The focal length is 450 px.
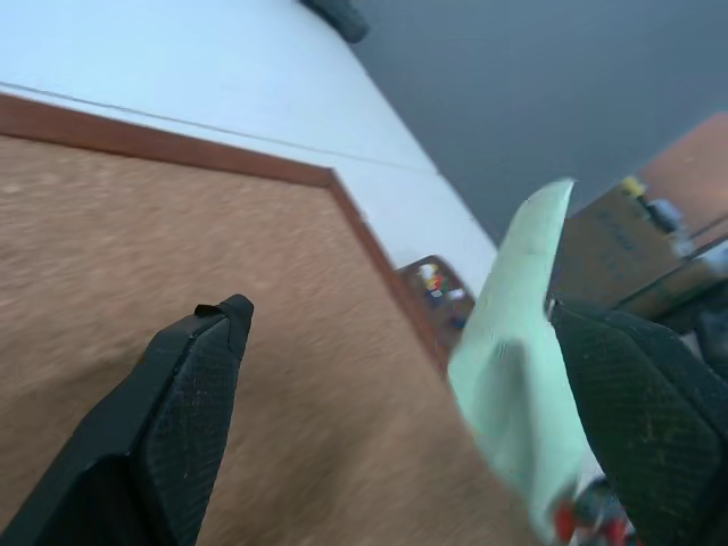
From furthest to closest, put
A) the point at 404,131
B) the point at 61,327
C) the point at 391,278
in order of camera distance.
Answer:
the point at 404,131, the point at 391,278, the point at 61,327

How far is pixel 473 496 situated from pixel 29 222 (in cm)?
20.0

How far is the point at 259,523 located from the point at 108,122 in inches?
6.08

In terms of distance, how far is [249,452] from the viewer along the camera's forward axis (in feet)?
0.440

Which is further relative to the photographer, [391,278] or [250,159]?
[391,278]

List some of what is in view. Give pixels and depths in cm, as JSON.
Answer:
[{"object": "note", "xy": [512, 363], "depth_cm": 11.7}]

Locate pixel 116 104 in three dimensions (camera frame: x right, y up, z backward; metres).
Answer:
(-0.114, 0.079, -0.200)

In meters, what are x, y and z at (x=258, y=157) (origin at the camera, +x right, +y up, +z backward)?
(-0.057, 0.064, -0.237)

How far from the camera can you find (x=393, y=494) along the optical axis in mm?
167

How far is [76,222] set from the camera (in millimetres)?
138

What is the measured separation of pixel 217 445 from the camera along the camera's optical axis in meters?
0.084

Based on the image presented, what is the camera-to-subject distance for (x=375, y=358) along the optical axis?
0.210 metres

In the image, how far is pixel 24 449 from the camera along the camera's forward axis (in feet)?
0.313

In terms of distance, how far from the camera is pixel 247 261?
0.608ft

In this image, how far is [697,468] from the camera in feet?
0.199

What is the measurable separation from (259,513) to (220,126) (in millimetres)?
208

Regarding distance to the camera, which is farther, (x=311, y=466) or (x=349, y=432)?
(x=349, y=432)

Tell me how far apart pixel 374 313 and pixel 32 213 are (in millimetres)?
152
